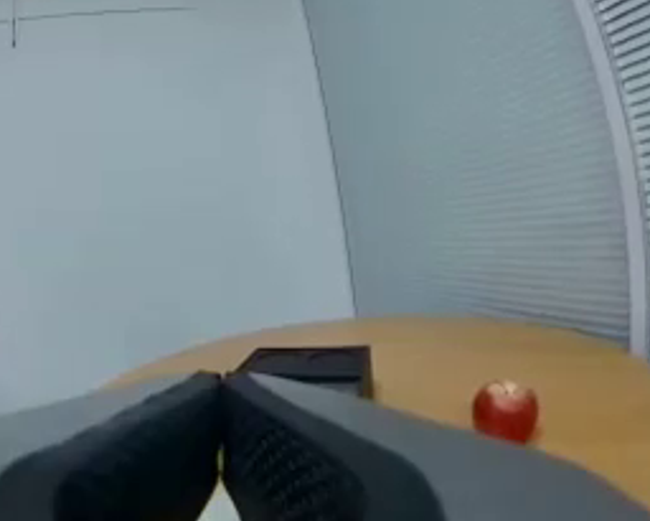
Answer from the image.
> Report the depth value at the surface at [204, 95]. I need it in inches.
The surface at [204, 95] sits about 64.7 in away.
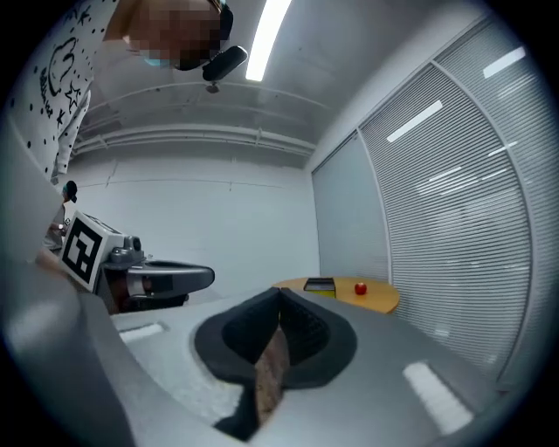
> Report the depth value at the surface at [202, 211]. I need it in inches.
The surface at [202, 211] sits about 75.5 in away.
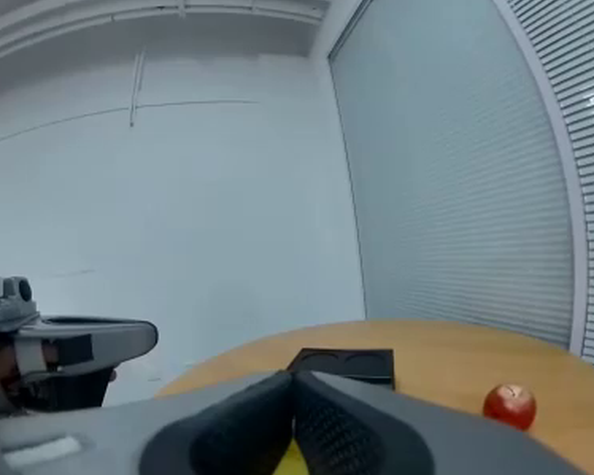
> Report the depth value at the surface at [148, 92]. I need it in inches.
The surface at [148, 92] sits about 58.6 in away.
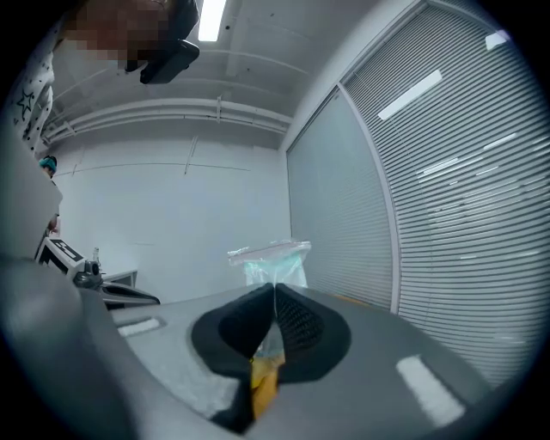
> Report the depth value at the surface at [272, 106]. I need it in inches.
The surface at [272, 106] sits about 71.0 in away.
